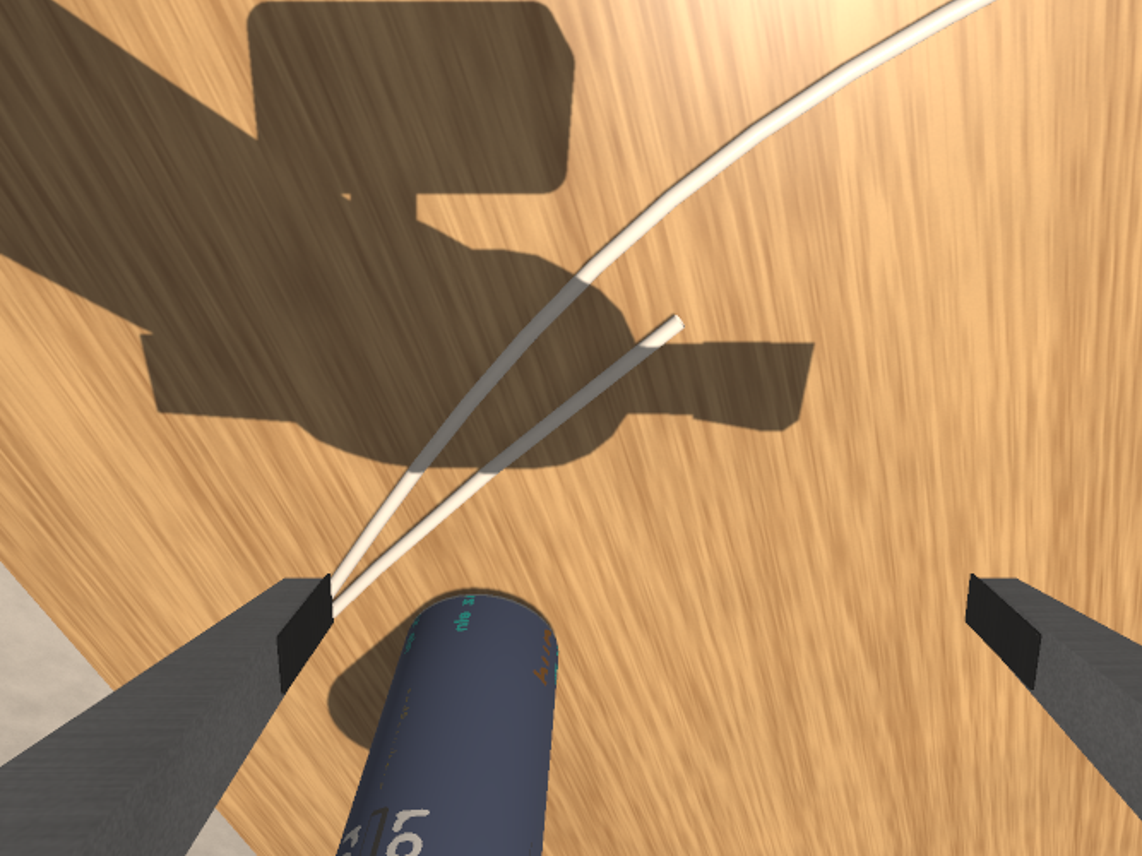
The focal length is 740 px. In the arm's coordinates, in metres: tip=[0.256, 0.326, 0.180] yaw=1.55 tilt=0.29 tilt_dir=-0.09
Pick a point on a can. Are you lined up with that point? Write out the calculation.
Can: pixel (461, 737)
Going straight down, the gripper lands at: (638, 362)
Offset right in the picture ≈ -0.046 m
Offset up in the picture ≈ -0.087 m
Picture right, in the arm's axes = (cos(yaw), sin(yaw)) = (cos(1.55), sin(1.55)) = (0.021, 1.000)
Picture up, in the arm's axes = (-sin(yaw), cos(yaw)) = (-1.000, 0.021)
Move = offset right · picture right + offset up · picture up = -0.046 · (0.021, 1.000) + (-0.087) · (-1.000, 0.021) = (0.086, -0.048) m
Goal = tip + move = (0.256, 0.326) + (0.086, -0.048) = (0.342, 0.278) m
Distance to move = √(0.086² + (-0.048)²) = 0.098 m
Lined up (within 0.02 m)? 0.098 ≥ 0.02, so no
